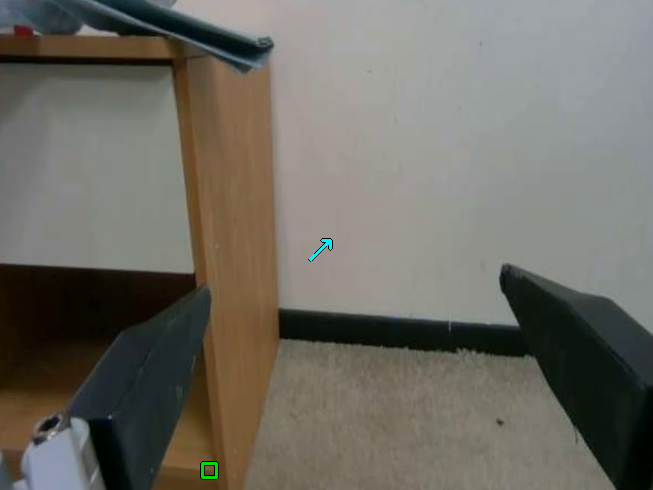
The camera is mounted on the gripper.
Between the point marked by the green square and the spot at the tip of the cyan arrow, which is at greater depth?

the spot at the tip of the cyan arrow

